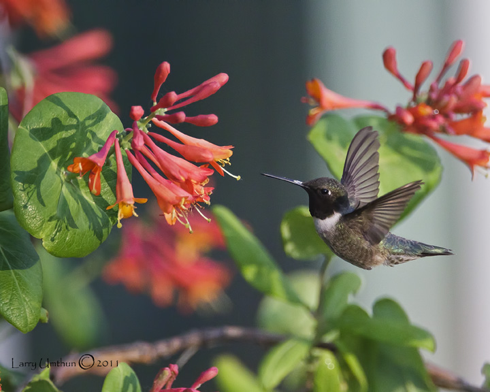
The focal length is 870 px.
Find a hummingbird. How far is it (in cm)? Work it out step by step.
Location: (363, 209)
Endpoints: (344, 166), (397, 263)
Size in the image = √((397 - 344)² + (263 - 166)²) = 111 px
True size ≈ 5.1 cm
Depth = focal length × true size / size in the image = 870 × 5.1 / 111 = 40.0 cm
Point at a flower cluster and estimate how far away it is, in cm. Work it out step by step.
Location: (160, 162)
Endpoints: (118, 225), (226, 75)
Size in the image = √((226 - 118)² + (225 - 75)²) = 185 px
True size ≈ 7.5 cm
Depth = focal length × true size / size in the image = 870 × 7.5 / 185 = 35.3 cm
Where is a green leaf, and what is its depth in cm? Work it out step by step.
Location: (50, 178)
Endpoints: (62, 92), (64, 256)
Size in the image = √((64 - 62)² + (256 - 92)²) = 164 px
True size ≈ 6.5 cm
Depth = focal length × true size / size in the image = 870 × 6.5 / 164 = 34.5 cm
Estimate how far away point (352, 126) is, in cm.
46.2
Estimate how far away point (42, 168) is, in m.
0.340
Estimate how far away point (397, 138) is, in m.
0.456
